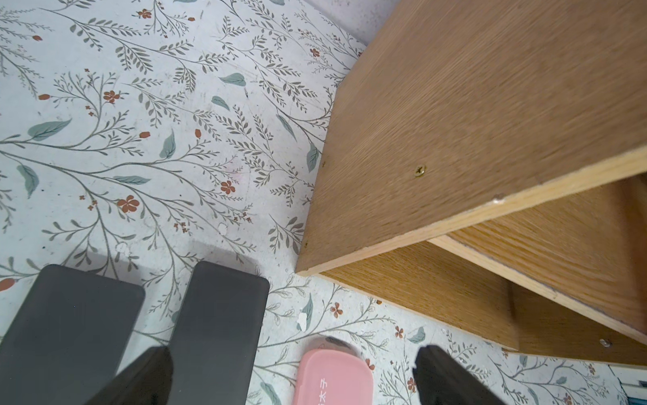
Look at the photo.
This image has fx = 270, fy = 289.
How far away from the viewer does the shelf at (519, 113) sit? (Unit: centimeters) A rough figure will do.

12 cm, roughly.

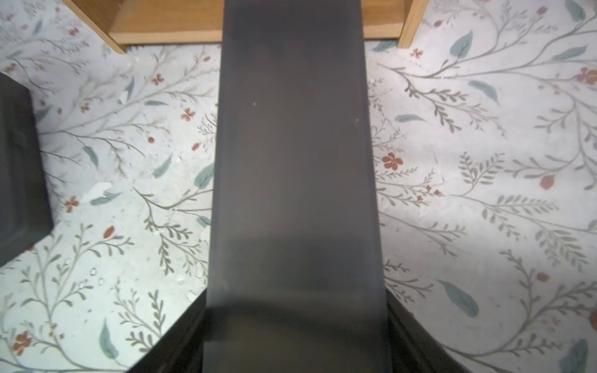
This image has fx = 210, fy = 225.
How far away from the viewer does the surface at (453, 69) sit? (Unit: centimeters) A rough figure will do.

18 cm, roughly.

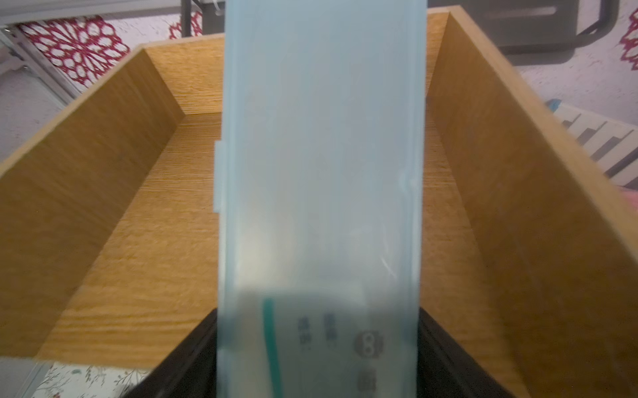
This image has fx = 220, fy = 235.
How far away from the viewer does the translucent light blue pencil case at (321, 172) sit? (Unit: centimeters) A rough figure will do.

8 cm, roughly.

